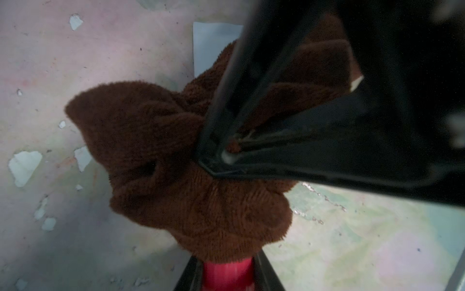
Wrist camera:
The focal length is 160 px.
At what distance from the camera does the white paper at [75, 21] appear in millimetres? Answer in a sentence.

Seen from the camera, the white paper at [75, 21] lies at a depth of 115 mm.

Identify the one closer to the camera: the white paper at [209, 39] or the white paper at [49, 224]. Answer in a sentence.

Between the white paper at [209, 39] and the white paper at [49, 224], the one closer to the camera is the white paper at [49, 224].

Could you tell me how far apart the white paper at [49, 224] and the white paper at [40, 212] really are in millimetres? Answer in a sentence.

distance from the white paper at [49, 224] to the white paper at [40, 212] is roughly 9 mm

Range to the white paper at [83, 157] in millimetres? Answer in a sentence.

The white paper at [83, 157] has a depth from the camera of 100 mm.

